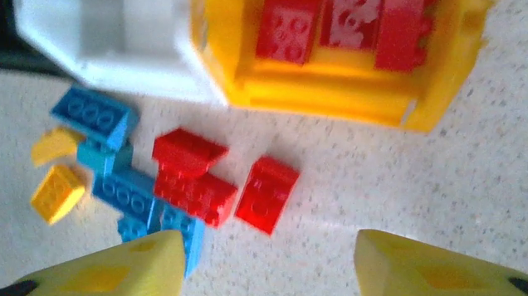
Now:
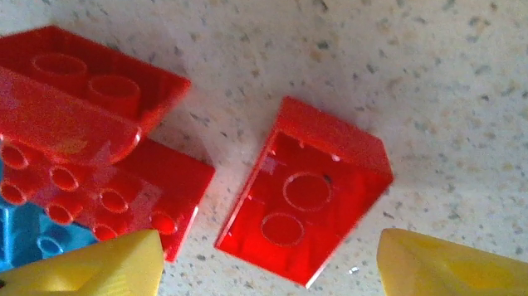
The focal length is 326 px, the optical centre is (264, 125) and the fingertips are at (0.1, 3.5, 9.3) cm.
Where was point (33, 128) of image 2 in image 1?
[172, 163]
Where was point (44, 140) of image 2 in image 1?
[175, 168]
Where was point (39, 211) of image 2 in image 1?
[164, 203]
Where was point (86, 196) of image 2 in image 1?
[185, 194]
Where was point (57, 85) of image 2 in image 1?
[182, 148]
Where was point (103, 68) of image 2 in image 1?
[196, 143]
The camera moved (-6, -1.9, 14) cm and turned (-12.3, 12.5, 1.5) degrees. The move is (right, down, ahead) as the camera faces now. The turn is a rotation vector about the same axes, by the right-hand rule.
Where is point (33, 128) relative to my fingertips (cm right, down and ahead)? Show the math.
Same point in image 1: (172, 163)
Lens distortion: small
Corrected for the turn = (172, 163) rotated by (12.3, -12.5, -1.5) degrees = (89, 96)
Shift in x = 89 − 33 = 56 px
Pixels from centre = 89 − 264 = -175 px
Depth = (focal length × move right − pixels from centre × move ahead) / shift = (326 × (-6) − (-175) × 14) / 56 = (-1956 − (-2450)) / 56 = 494 / 56 = 8.8 cm
Right of the camera = (x − centre x) × depth / focal length = (33 − 264) × 8.8 / 326 = -6.2 cm
Down from the camera = (y − centre y) × depth / focal length = (128 − 125) × 8.8 / 326 = 0.1 cm
Offset = (right, down, depth) − fingertips = (-6.2, 0.1, 8.8) − (0.1, 3.5, 9.3) = (-6.3, -3.4, -0.5) cm
If I closed now, would that point be between the fingertips? no
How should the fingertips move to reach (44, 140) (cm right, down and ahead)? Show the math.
Same point in image 1: (175, 168)
Lens distortion: small
Corrected for the turn = (175, 168) rotated by (12.3, -12.5, -1.5) degrees = (93, 102)
Shift in x = 93 − 44 = 49 px
Pixels from centre = 93 − 264 = -171 px
Depth = (focal length × move right − pixels from centre × move ahead) / shift = (326 × (-6) − (-171) × 14) / 49 = (-1956 − (-2394)) / 49 = 438 / 49 = 8.9 cm
Right of the camera = (x − centre x) × depth / focal length = (44 − 264) × 8.9 / 326 = -6.0 cm
Down from the camera = (y − centre y) × depth / focal length = (140 − 125) × 8.9 / 326 = 0.4 cm
Offset = (right, down, depth) − fingertips = (-6.0, 0.4, 8.9) − (0.1, 3.5, 9.3) = (-6.1, -3.1, -0.4) cm
If I closed now, would that point be between the fingertips? no
